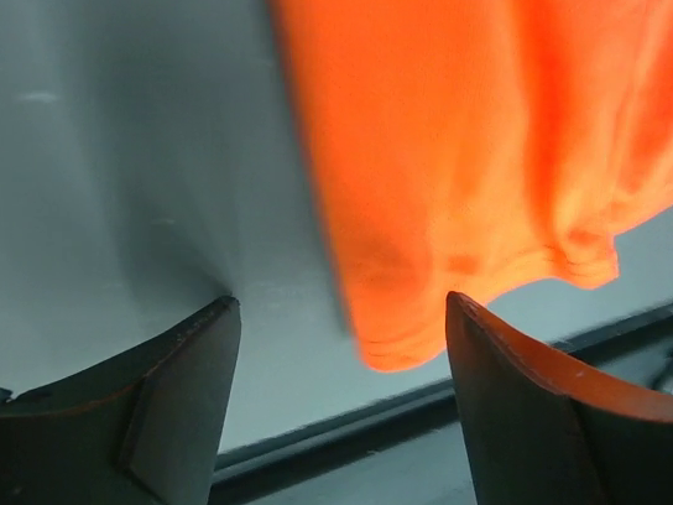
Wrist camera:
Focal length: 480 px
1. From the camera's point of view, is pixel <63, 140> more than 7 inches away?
No.
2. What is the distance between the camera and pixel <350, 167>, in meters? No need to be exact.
0.14
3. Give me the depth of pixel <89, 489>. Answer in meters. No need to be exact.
0.06
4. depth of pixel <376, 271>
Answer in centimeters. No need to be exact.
17
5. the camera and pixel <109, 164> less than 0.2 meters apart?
Yes.
